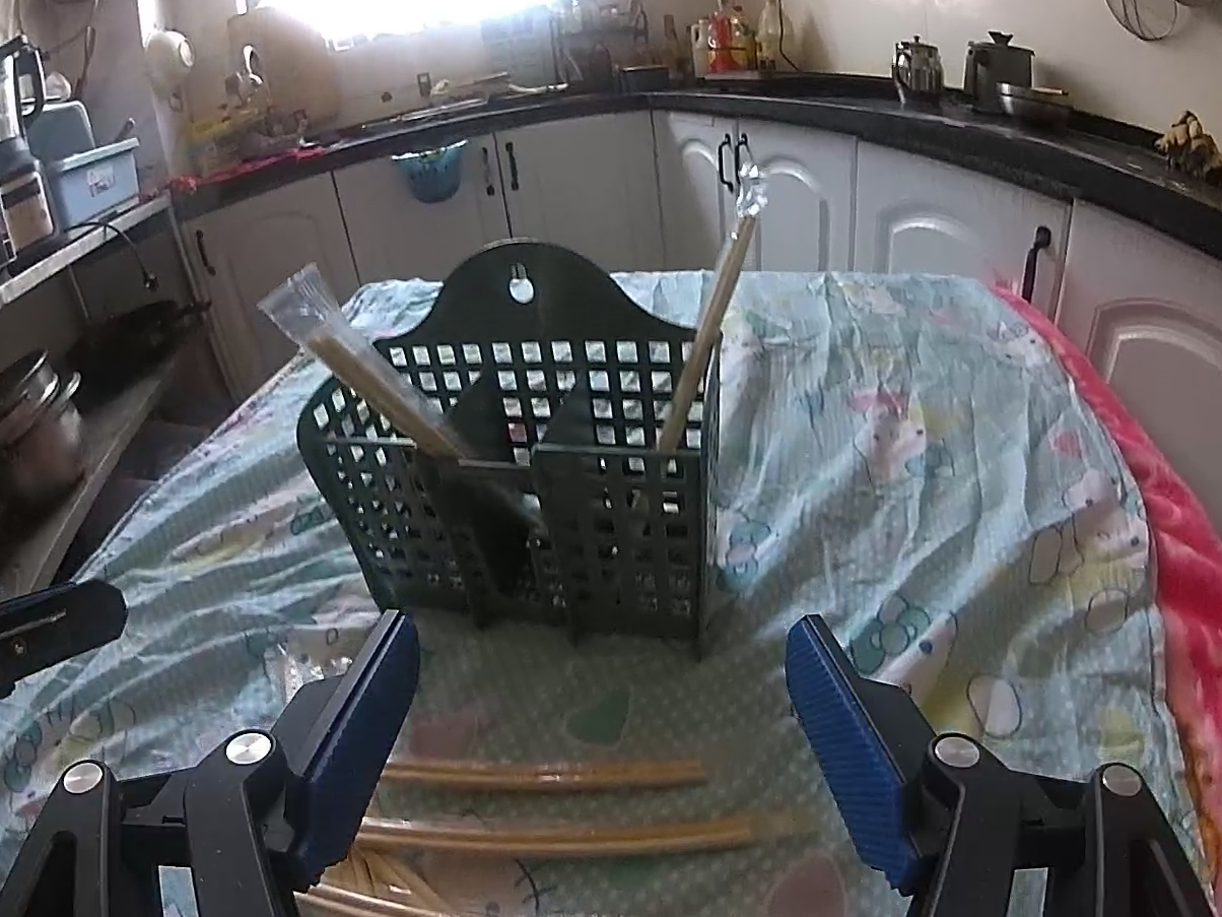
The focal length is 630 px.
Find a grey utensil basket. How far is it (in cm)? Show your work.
Pixel: (554, 375)
Edge pixels: (490, 622), (531, 241)
Apparent size = √((531 - 490)² + (622 - 241)²) = 383 px
Physical size ≈ 17.9 cm
Distance = focal length · physical size / apparent size = 630 · 17.9 / 383 = 29.4 cm
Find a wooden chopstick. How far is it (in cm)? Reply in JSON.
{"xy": [453, 774], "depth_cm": 22.1}
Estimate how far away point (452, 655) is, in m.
0.279
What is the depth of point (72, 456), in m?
0.731
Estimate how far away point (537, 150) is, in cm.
140.8
